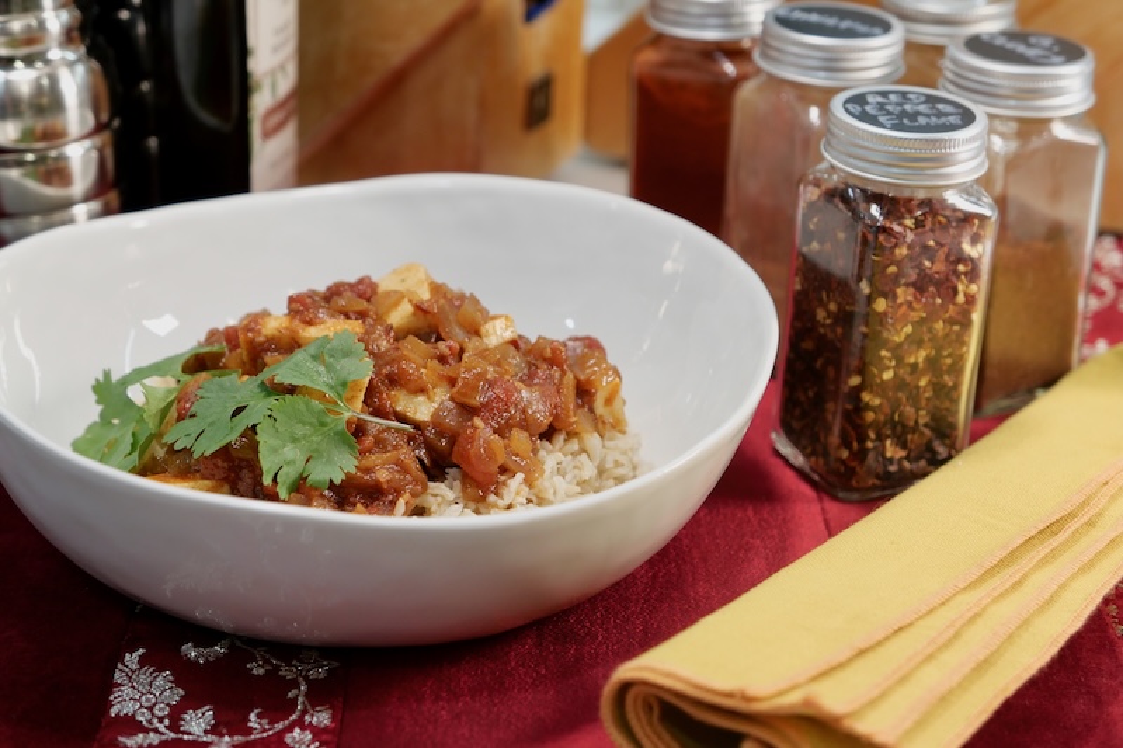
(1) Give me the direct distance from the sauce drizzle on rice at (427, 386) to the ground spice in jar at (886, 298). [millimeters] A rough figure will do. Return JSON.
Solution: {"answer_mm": 123}
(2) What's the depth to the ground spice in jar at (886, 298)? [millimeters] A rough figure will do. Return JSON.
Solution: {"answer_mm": 577}
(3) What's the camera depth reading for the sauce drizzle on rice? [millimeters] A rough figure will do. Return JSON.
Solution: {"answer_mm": 558}
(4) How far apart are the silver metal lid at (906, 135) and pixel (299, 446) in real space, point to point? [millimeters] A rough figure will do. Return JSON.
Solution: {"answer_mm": 175}
